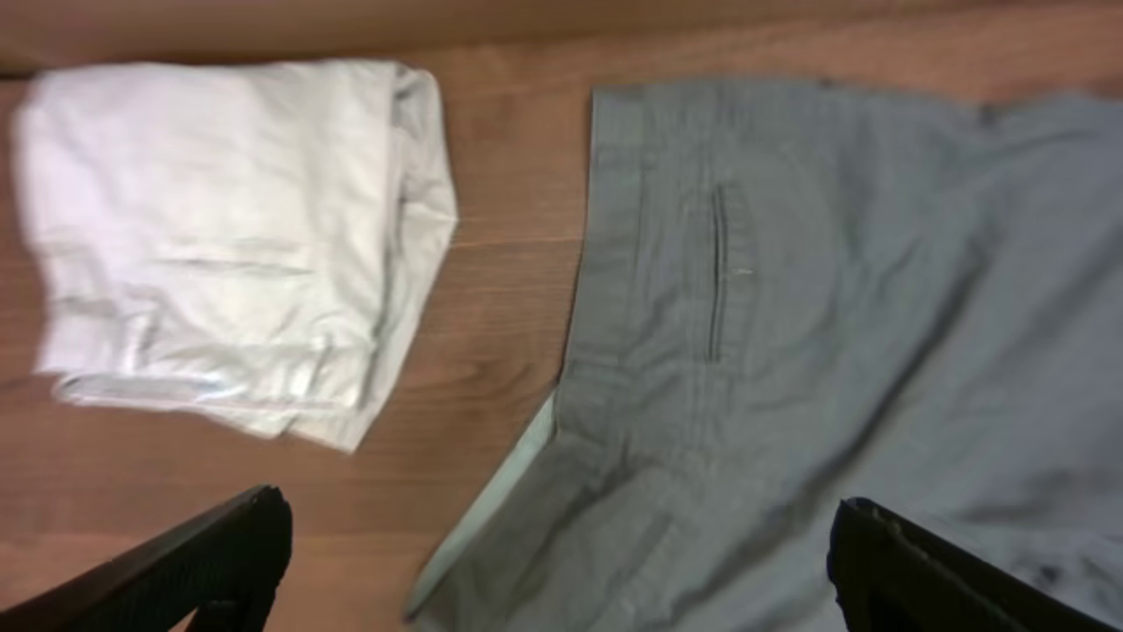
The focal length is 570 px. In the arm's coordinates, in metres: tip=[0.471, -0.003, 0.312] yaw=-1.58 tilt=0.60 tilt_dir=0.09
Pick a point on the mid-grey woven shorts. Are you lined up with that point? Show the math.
Mid-grey woven shorts: pixel (848, 327)
Going straight down, the gripper lands at: (590, 428)
Error right in the picture ≈ 0.181 m
Error up in the picture ≈ 0.072 m
Picture right, in the arm's axes = (cos(yaw), sin(yaw)) = (cos(-1.58), sin(-1.58)) = (-0.009, -1.000)
Picture up, in the arm's axes = (-sin(yaw), cos(yaw)) = (1.000, -0.009)
Move = error right * picture right + error up * picture up = 0.181 * (-0.009, -1.000) + 0.072 * (1.000, -0.009) = (0.070, -0.182) m
New position = tip + move = (0.471, -0.003) + (0.070, -0.182) = (0.541, -0.185) m
Distance to move = sqrt(0.070^2 + (-0.182)^2) = 0.195 m
Lined up (within 0.02 m)? 0.195 >= 0.02, so no
